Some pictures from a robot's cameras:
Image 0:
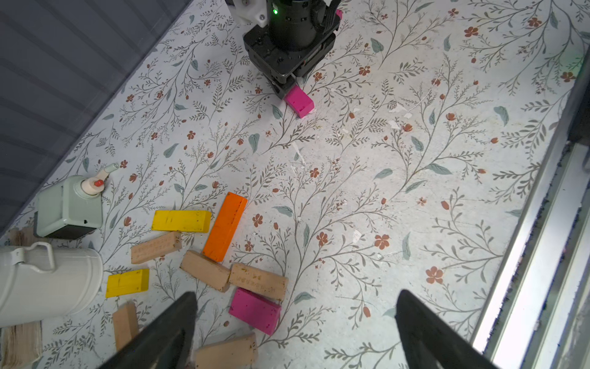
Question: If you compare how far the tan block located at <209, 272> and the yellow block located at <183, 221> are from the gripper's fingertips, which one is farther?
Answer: the yellow block

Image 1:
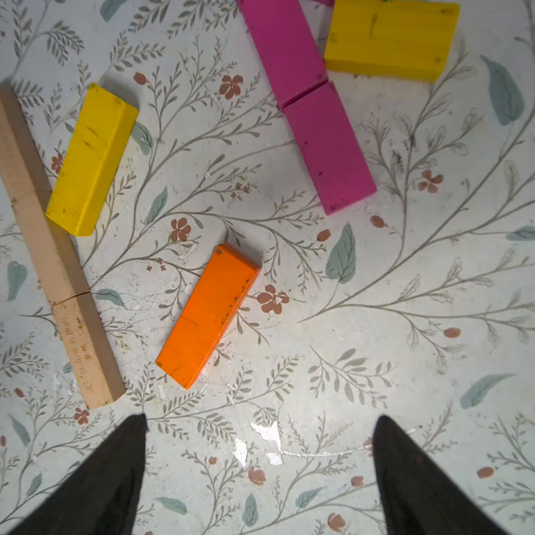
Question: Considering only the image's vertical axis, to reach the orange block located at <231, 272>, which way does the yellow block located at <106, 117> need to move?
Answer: down

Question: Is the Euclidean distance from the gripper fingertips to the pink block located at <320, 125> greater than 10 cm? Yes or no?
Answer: yes

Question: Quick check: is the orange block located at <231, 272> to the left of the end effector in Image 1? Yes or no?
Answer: yes

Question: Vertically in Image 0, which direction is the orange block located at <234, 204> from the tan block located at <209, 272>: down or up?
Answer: up

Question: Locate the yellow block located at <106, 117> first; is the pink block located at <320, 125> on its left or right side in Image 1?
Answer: right

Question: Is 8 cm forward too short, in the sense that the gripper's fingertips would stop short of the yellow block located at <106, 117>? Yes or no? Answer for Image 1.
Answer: yes

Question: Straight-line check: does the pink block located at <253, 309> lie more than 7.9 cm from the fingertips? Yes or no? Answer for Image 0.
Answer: yes

